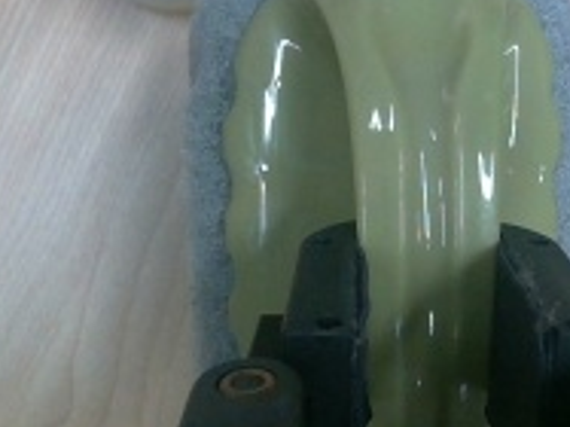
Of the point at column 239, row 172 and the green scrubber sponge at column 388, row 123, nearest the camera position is the green scrubber sponge at column 388, row 123.
